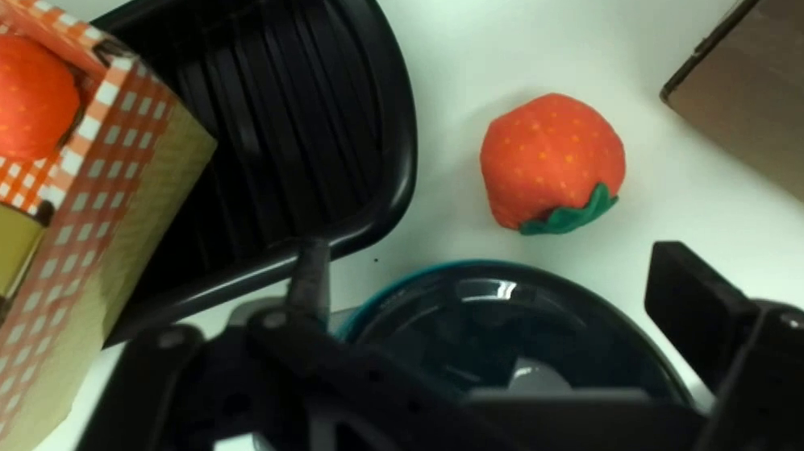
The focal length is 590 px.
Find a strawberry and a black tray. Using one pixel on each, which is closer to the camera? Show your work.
Strawberry: at (553, 147), depth ≈ 21.8 cm
Black tray: at (260, 32), depth ≈ 30.0 cm
Compare the depths: 21.8 < 30.0
Closer to the camera: strawberry
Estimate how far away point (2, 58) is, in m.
0.24
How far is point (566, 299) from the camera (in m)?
0.17
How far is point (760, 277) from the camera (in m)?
0.24
